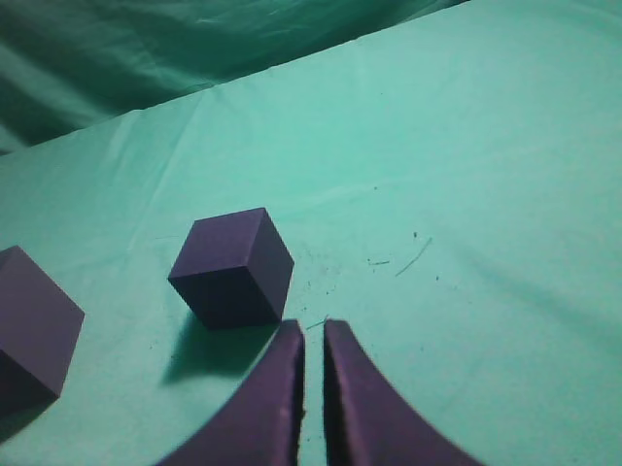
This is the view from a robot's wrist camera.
Is the surface at [281, 435] farther from the camera than the surface at [339, 205], or is it the other way around?
a. the surface at [339, 205]
b. the surface at [281, 435]
a

How much distance lies between the surface at [391, 440] and the surface at [95, 91], point to point?
a. 761 millimetres
b. 1180 millimetres
a

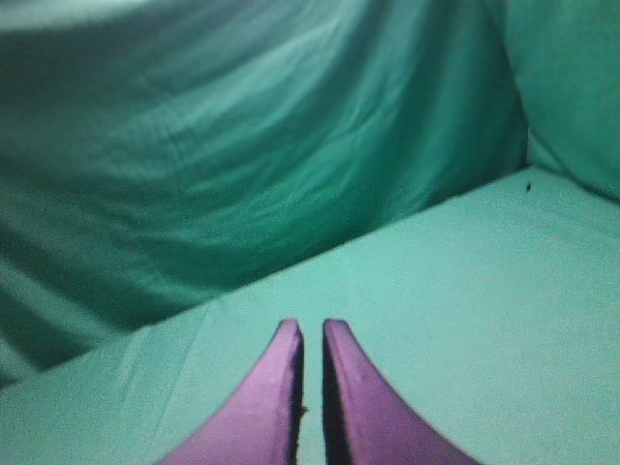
Is the surface at [582, 121] farther from the camera than the surface at [572, 330], or is it the other way around?
a. the surface at [582, 121]
b. the surface at [572, 330]
a

How much distance lies between the surface at [459, 239] and the surface at [69, 283], point to point?
a. 563 millimetres
b. 992 millimetres
c. 319 millimetres
a

